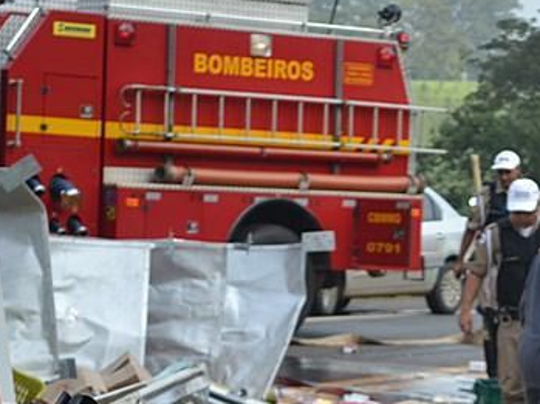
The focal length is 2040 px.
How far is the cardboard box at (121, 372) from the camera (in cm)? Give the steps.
Endpoints: (103, 386), (142, 363)
Real size ≈ 24.4 cm
Size in the image = √((142 - 103)² + (386 - 363)²) = 45 px
Depth = focal length × real size / size in the image = 2040 × 24.4 / 45 = 1106.1 cm
